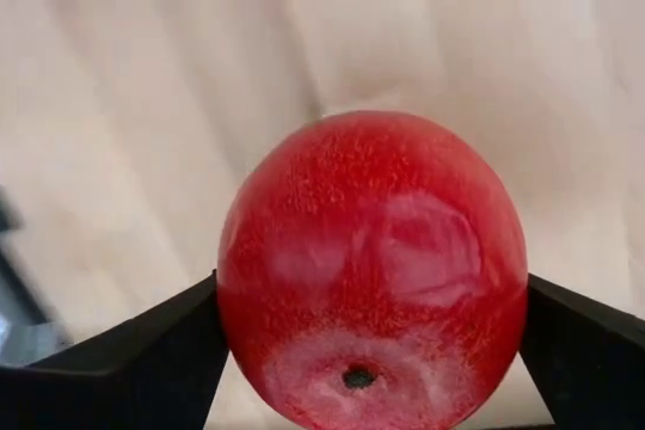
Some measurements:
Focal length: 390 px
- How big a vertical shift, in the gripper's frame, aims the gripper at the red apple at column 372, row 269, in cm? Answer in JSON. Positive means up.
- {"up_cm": 2.1}
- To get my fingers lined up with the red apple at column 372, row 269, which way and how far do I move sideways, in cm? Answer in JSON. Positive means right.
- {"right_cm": -0.4}
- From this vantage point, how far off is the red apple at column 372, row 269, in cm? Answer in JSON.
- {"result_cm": 7.2}
